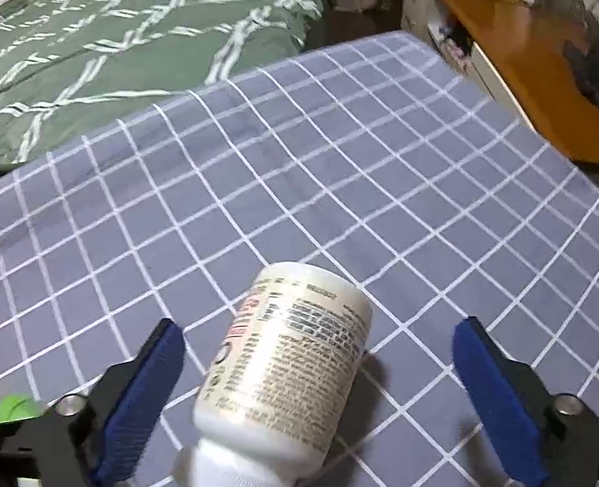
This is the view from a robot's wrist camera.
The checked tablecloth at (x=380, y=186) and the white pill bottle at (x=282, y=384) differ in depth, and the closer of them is the white pill bottle.
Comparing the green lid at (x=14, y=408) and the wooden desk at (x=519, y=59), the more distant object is the wooden desk.
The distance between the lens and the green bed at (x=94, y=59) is 74 cm.
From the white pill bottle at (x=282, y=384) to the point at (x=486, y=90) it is 91 cm.
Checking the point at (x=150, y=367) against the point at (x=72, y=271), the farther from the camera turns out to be the point at (x=72, y=271).
